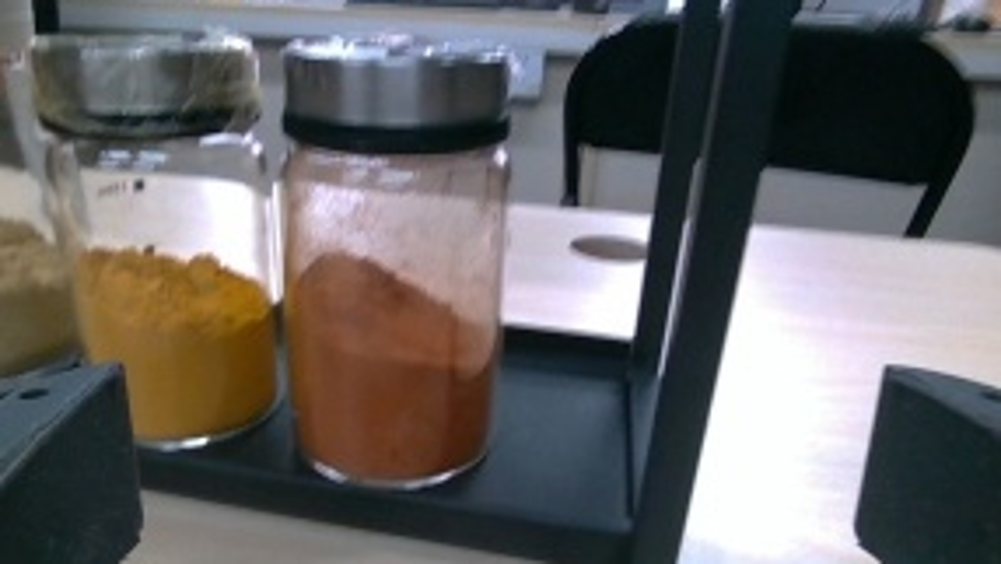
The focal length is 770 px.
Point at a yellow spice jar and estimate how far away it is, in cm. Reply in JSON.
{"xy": [159, 239], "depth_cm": 24.1}
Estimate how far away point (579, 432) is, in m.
0.307
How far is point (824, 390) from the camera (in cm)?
36.1
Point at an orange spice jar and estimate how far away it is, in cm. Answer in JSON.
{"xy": [397, 257], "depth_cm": 22.1}
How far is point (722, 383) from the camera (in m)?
0.367
